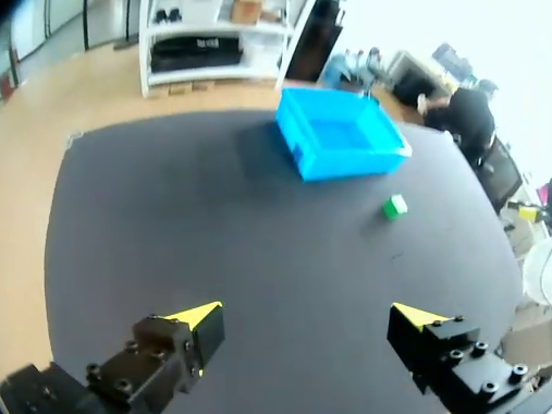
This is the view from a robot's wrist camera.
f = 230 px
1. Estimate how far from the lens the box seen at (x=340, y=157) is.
About 33.0 centimeters from the camera.
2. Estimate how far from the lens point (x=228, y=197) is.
About 31.9 centimeters from the camera.
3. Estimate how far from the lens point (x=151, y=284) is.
About 23.3 centimeters from the camera.
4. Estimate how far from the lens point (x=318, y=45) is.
About 159.6 centimeters from the camera.
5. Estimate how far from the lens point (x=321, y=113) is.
About 44.5 centimeters from the camera.
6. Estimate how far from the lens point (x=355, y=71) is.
About 184.7 centimeters from the camera.
